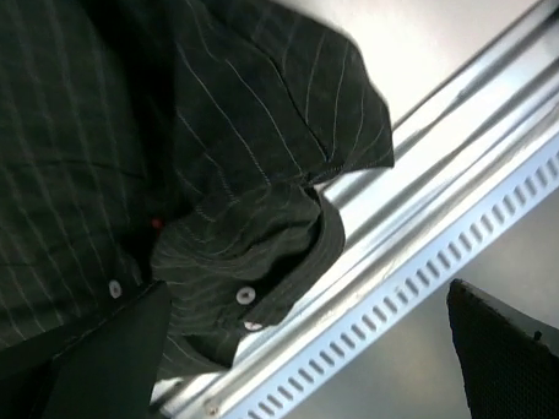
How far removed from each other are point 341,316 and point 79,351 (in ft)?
0.98

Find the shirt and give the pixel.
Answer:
[26, 119]

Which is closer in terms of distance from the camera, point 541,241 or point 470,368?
point 470,368

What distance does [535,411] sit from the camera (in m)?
0.09

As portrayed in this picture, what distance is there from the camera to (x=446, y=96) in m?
0.34

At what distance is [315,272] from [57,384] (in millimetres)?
196

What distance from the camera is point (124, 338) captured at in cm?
11.6

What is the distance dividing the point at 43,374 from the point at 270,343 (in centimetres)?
29.6

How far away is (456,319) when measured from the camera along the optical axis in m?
0.14

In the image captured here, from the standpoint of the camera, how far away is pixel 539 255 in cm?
39.5

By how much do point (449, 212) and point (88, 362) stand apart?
0.32m

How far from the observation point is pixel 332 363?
1.260ft

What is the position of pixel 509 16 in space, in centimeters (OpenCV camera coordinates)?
(15.9, -13.3, 32.7)

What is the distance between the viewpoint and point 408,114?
13.15 inches

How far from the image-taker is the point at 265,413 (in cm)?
38.6

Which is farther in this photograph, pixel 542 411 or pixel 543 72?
pixel 543 72

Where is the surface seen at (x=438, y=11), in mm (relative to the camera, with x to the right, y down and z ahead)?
(105, -131, 316)
